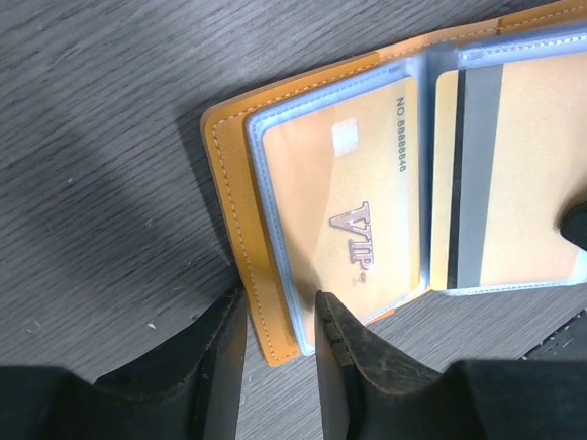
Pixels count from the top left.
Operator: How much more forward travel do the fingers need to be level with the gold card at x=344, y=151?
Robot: 0.024 m ahead.
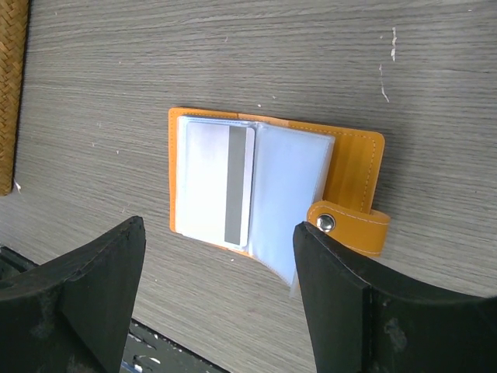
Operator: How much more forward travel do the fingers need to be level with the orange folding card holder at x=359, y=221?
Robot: 0.011 m ahead.
